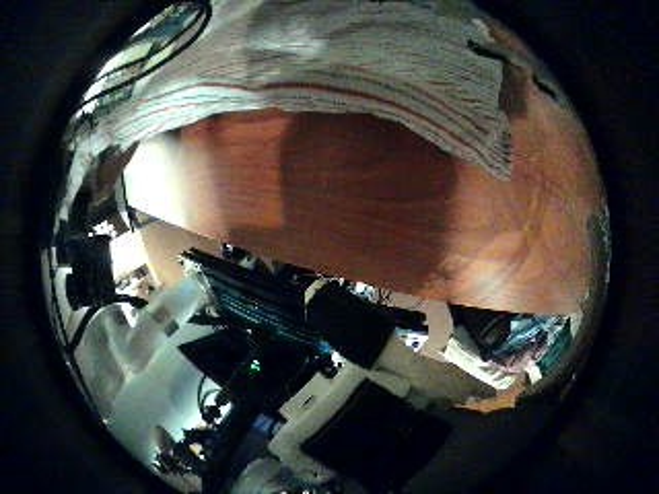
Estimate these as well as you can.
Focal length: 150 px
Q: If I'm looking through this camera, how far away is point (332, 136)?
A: 8.5cm
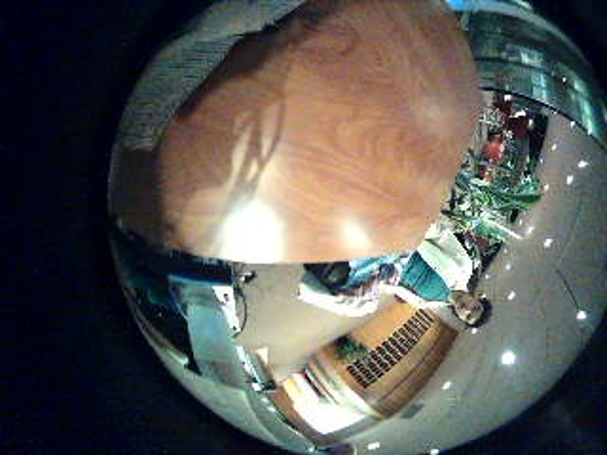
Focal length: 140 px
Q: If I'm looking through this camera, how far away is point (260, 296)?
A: 96.1cm
